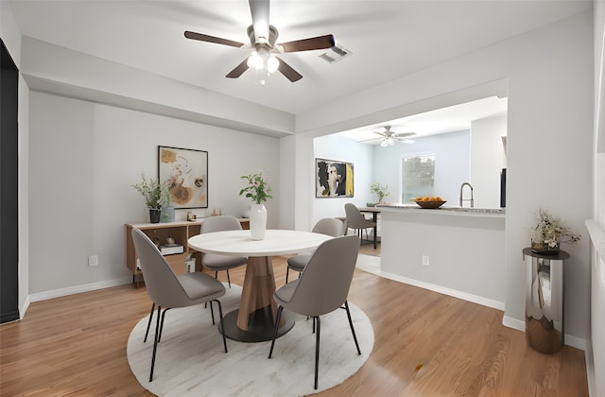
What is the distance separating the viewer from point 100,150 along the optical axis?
129 inches

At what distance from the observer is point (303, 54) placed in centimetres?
276

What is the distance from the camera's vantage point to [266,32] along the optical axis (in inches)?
79.7

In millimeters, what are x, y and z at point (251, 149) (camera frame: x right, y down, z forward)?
(-880, -847, 4766)

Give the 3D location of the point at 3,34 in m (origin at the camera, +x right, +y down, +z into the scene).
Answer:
(-2.19, -1.20, 2.01)

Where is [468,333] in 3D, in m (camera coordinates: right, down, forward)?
(1.36, 1.11, 2.25)

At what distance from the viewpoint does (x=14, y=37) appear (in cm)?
228

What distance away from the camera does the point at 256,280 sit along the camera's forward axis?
2.27 meters

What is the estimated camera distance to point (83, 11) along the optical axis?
7.07 feet

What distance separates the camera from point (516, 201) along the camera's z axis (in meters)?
2.36

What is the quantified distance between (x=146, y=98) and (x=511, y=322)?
434cm

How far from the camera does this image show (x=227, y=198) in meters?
4.45

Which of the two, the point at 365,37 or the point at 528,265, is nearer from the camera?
the point at 528,265

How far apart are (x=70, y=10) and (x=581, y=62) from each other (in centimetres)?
396

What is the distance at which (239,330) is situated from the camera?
2.22 m

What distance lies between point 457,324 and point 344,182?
4.87 m

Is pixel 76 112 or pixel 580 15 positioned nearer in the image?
pixel 580 15

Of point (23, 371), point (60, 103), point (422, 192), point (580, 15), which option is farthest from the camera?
point (422, 192)

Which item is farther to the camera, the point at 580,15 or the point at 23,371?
the point at 580,15

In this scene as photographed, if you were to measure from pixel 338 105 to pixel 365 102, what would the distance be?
50 cm

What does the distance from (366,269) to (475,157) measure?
3.45m

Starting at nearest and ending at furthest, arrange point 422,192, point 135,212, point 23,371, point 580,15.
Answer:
point 23,371
point 580,15
point 135,212
point 422,192

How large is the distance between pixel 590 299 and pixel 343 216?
517 centimetres
